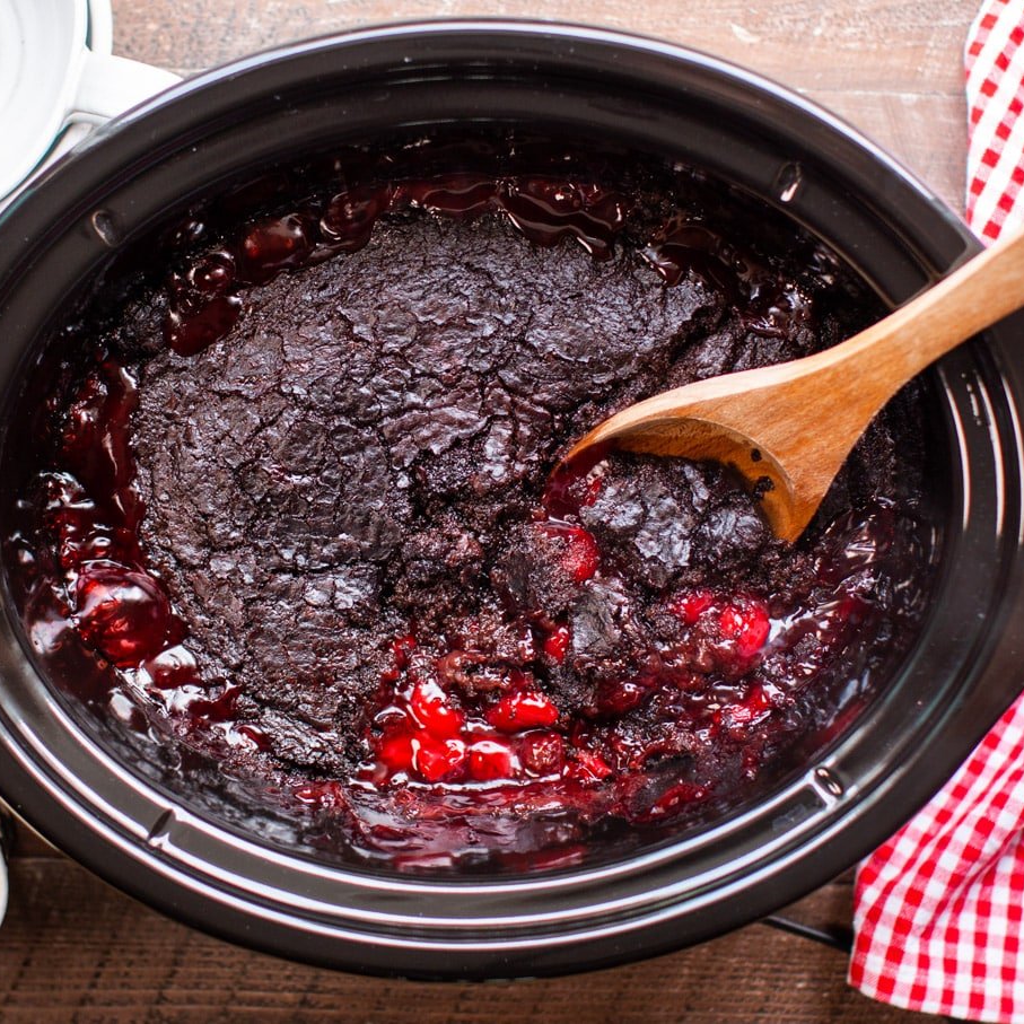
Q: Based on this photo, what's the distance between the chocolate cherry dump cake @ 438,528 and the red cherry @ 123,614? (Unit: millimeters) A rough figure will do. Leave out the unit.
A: 101
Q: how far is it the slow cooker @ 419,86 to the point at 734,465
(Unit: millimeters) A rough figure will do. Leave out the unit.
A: 150
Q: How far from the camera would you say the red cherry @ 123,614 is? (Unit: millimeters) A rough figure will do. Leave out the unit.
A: 479
